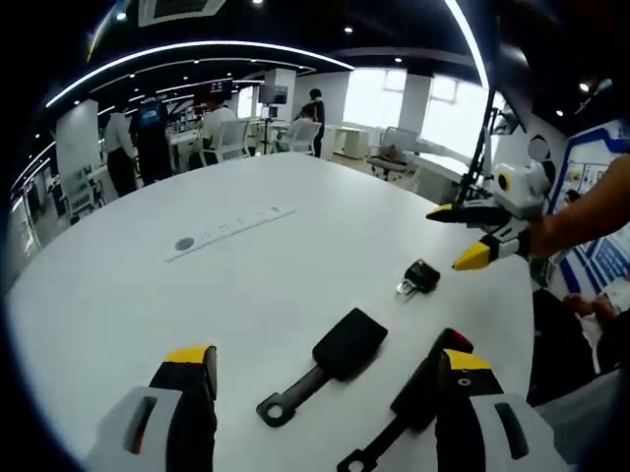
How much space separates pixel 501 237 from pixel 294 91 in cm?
723.7

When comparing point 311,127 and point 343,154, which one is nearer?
point 311,127

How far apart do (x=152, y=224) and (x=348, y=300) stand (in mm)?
484

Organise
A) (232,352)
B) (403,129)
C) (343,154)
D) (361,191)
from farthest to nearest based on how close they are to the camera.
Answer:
(343,154) → (403,129) → (361,191) → (232,352)

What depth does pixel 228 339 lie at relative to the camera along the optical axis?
0.680ft

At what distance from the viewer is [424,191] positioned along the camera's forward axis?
2.16 m

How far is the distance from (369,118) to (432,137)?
1647 mm

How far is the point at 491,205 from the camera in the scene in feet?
0.78

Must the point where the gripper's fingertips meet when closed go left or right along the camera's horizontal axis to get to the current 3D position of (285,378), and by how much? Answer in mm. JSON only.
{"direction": "left", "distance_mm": 43}

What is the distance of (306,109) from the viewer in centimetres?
259.4

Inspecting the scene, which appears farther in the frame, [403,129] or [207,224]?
[403,129]

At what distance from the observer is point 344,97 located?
14.117ft

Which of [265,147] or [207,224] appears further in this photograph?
[265,147]

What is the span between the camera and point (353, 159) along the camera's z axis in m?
4.24

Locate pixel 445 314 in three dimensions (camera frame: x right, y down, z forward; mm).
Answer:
(181, 90, 266)

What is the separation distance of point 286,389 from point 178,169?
304.7 centimetres

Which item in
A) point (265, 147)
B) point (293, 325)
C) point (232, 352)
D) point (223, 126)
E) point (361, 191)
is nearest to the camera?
point (232, 352)

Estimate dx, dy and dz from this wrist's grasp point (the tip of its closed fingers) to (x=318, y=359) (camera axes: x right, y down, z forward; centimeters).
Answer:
(-1.0, 4.7, 7.5)

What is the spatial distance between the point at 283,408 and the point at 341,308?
14.7cm

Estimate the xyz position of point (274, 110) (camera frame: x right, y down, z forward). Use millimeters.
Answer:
(-977, -2759, 3225)

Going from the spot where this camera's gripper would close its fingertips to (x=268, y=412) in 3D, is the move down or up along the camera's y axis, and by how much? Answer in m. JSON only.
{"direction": "down", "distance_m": 0.088}

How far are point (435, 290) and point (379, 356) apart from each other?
6.34 inches

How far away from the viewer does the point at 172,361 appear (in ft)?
0.22

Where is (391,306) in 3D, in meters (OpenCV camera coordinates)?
(0.092, 0.073, 0.274)

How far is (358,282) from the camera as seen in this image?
1.002 feet

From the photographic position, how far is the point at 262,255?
0.33 m

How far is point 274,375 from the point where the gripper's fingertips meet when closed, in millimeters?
110
